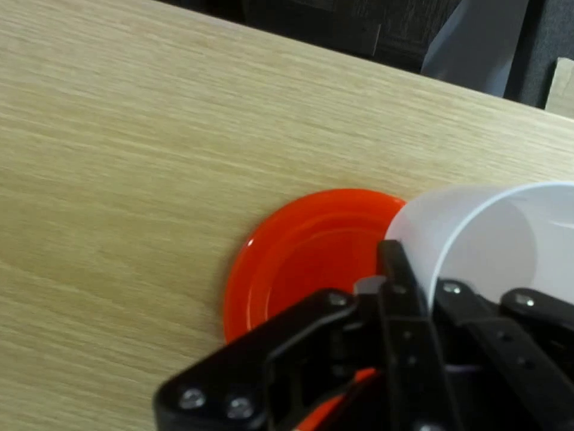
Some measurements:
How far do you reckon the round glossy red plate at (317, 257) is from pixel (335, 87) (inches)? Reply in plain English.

I get 3.7 in.

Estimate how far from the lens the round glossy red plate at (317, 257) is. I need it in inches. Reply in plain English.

Estimated at 9.3 in.

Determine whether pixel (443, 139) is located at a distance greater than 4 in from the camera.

Yes

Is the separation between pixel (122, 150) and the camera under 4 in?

No

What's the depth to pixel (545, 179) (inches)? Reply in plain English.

The camera is 9.4 in from pixel (545, 179).

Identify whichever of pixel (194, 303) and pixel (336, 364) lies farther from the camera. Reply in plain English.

Pixel (194, 303), it's more distant.

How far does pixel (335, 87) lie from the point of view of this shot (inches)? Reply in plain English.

That's 9.5 in.

